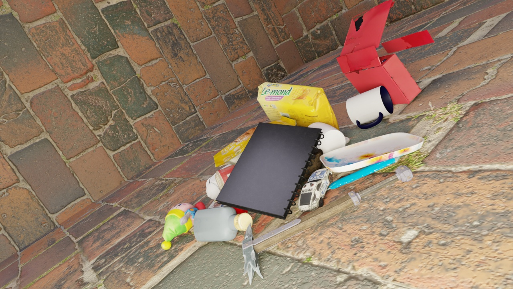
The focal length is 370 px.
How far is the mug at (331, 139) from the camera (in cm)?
92.1
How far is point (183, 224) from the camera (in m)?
0.90
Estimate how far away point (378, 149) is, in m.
0.73
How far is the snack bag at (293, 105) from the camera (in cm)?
103.7
